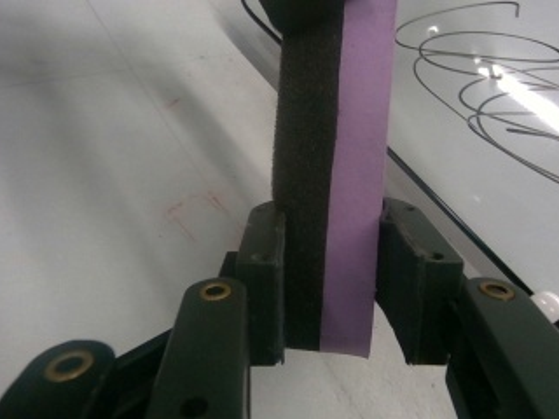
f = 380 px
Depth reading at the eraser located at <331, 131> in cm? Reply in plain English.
The scene depth at the eraser located at <331, 131> is 9.3 cm.
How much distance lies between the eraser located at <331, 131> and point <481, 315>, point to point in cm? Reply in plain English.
The actual distance between the eraser located at <331, 131> and point <481, 315> is close to 5.2 cm.
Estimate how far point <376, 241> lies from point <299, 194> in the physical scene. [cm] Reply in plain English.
The real-world distance between point <299, 194> and point <376, 241> is approximately 2.3 cm.
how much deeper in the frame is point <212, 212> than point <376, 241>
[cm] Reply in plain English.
The range offset of point <212, 212> beyond point <376, 241> is 9.6 cm.
